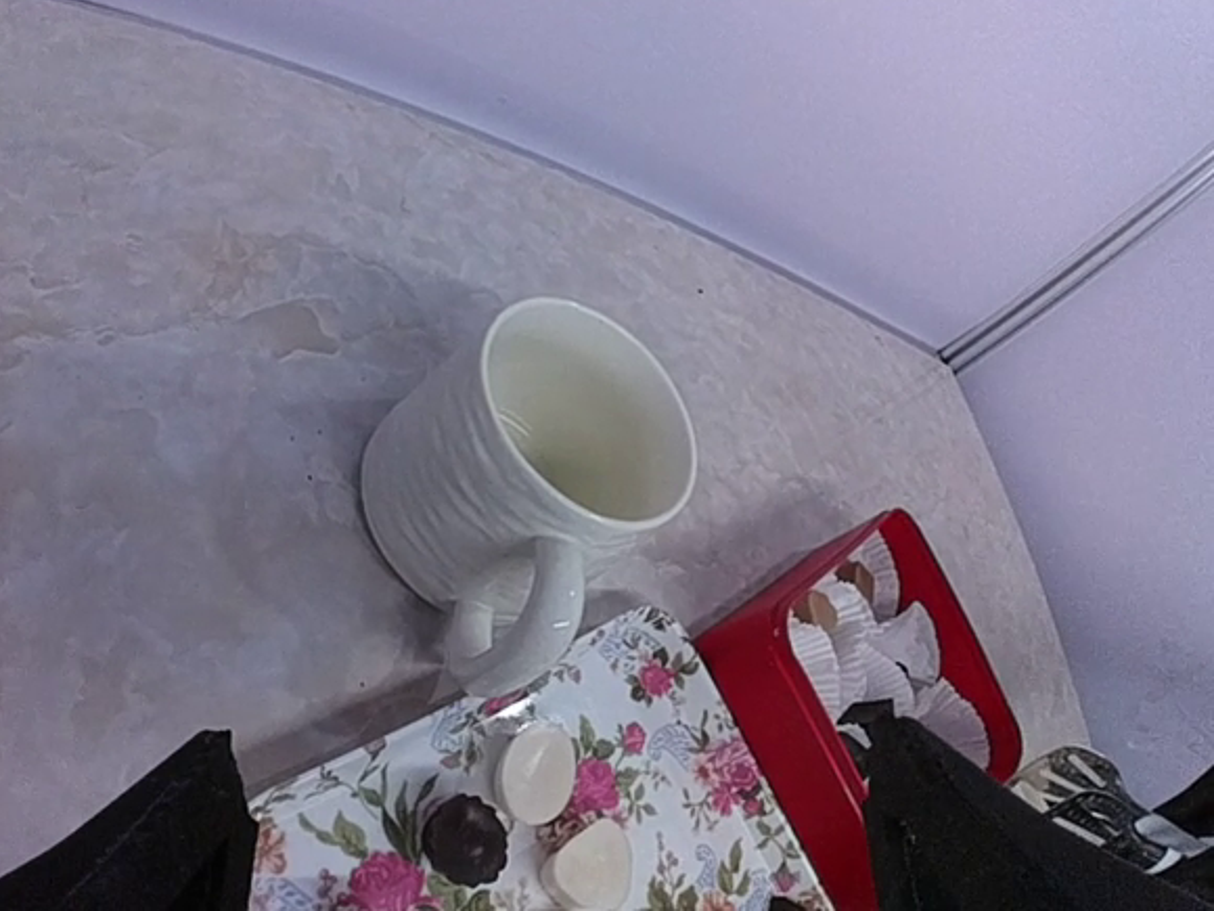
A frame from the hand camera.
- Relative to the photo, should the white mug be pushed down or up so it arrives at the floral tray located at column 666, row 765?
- Down
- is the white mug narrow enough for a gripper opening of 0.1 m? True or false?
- True
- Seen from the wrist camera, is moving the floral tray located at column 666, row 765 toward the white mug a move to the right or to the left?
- Left
